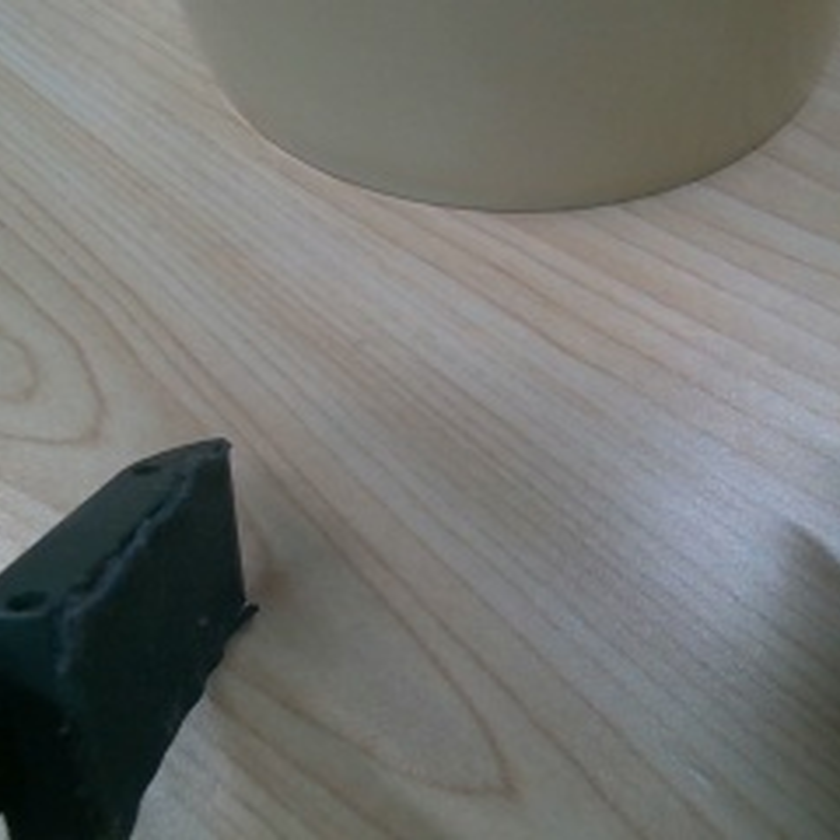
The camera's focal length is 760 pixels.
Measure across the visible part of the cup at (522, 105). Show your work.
True size ~ 10.2 cm
Edge pixels: (236, 105), (796, 105)
Apparent size = 796 - 236 = 560 px
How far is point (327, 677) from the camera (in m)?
0.10
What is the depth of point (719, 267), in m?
0.13
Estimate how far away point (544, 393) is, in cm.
11.5
